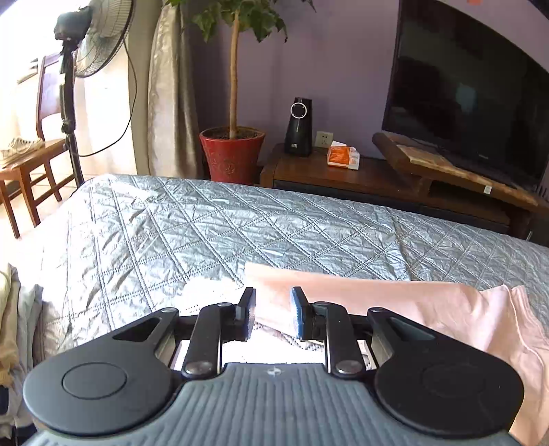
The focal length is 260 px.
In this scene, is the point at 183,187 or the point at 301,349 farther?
the point at 183,187

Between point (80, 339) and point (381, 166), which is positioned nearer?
point (80, 339)

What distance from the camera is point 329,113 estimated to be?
112.7cm

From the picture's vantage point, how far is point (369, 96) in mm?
1044

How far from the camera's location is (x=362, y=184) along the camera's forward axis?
0.872 meters

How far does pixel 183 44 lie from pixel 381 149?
92.4 centimetres

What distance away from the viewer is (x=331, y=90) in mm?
1060

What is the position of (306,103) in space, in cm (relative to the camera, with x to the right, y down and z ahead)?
(13.8, -52.3, 93.4)

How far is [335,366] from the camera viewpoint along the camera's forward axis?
0.061 m

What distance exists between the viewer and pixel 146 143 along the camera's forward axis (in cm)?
95.2

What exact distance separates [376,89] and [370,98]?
6.1cm

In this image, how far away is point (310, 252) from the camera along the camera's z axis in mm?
340

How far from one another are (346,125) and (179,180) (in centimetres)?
95.9

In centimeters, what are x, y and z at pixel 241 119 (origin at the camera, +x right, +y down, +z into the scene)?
(-15.7, -57.3, 119.9)

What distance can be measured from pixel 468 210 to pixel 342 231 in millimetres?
785

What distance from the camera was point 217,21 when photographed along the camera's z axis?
0.723 m

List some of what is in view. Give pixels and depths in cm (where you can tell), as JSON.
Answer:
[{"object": "peach garment", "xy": [394, 302]}, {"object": "bed", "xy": [213, 226], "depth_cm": 36.9}]

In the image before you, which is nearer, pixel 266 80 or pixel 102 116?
pixel 102 116
